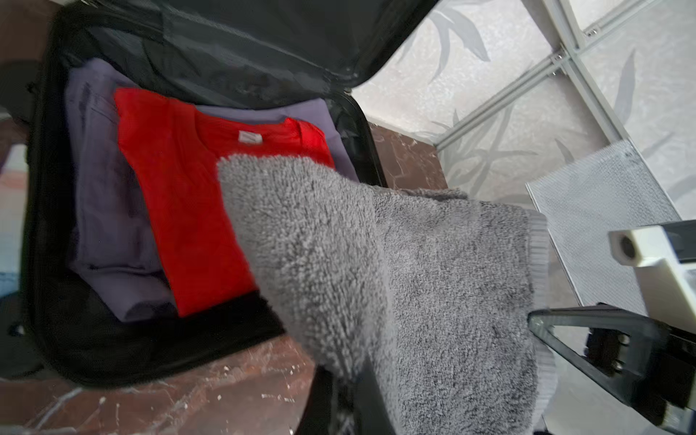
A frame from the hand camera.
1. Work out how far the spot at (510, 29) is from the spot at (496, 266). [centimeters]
56.8cm
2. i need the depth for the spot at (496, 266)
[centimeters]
23.2cm
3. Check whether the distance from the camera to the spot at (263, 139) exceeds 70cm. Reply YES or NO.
NO
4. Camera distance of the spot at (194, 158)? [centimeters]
26.1cm
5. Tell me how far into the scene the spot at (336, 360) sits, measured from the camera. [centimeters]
7.8cm
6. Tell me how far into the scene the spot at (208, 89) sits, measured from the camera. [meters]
0.336m
